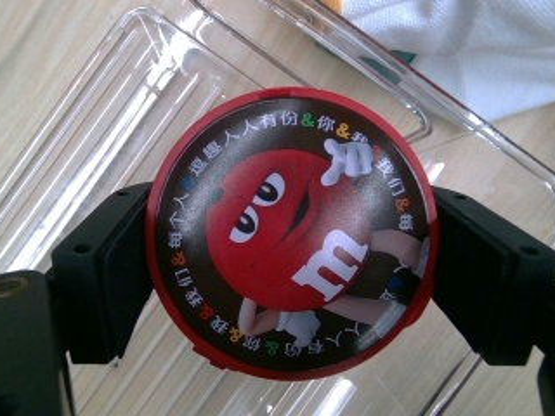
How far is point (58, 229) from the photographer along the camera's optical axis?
0.516 feet

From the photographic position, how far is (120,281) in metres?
0.070

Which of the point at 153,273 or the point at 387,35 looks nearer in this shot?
the point at 153,273

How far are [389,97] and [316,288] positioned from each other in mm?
116

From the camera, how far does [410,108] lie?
0.163 meters

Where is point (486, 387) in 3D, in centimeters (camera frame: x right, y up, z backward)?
(9.0, -7.7, -16.5)

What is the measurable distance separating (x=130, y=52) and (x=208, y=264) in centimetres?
12.4

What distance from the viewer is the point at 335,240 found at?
0.248 feet

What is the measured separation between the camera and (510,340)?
7.2cm

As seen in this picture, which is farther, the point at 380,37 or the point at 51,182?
the point at 51,182

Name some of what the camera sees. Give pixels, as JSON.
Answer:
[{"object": "clear plastic tray", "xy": [500, 148]}]

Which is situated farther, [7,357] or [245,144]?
[245,144]

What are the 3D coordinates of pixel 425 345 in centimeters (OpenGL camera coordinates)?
(6.3, -5.9, -16.4)

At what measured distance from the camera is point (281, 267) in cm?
7.6

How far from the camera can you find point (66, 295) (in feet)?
0.212

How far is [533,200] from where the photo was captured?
16.7cm

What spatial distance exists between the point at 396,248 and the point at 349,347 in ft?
0.073

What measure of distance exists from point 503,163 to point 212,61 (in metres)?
0.133
